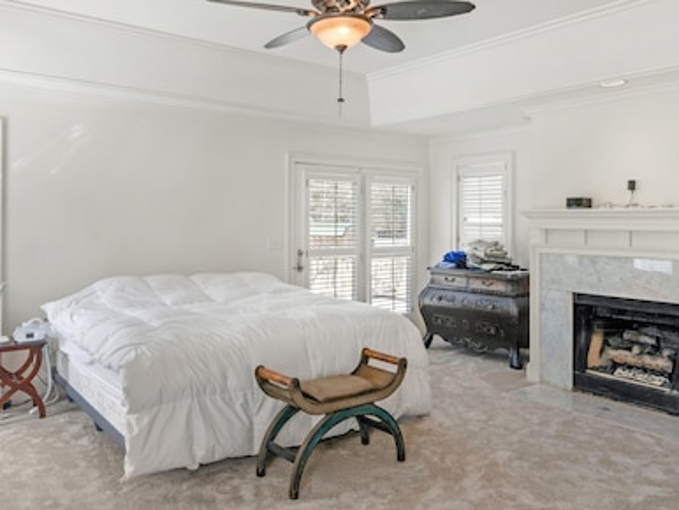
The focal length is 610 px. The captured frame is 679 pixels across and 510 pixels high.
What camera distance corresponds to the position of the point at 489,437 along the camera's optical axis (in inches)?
161

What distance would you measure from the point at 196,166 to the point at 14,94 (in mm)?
1610

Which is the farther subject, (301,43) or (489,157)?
(489,157)

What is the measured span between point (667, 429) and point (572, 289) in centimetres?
131

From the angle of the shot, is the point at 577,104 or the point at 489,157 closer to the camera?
the point at 577,104

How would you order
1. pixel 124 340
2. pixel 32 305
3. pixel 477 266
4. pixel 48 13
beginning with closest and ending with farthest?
1. pixel 124 340
2. pixel 48 13
3. pixel 32 305
4. pixel 477 266

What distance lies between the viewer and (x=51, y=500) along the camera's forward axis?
10.3 feet

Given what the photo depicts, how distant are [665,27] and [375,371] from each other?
9.50 feet

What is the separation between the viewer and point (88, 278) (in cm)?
509

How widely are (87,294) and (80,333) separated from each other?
0.86 meters

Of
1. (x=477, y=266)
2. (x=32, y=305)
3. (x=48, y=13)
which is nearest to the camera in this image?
(x=48, y=13)

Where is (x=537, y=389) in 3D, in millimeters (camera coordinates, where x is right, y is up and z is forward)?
(1654, -1118, 5253)

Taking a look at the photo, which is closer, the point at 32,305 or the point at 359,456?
the point at 359,456

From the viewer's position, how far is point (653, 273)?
4.67 metres

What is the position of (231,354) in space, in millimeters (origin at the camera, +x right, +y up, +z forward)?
(-621, -563, 3526)

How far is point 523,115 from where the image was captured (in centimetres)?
564

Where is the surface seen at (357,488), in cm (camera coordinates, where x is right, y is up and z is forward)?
(9, -122, 331)

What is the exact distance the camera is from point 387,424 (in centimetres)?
368

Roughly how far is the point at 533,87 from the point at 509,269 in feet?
6.65

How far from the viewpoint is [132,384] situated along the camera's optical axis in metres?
3.17

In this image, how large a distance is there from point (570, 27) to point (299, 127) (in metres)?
2.83

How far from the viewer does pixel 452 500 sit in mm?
3192

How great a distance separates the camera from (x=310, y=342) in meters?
3.86
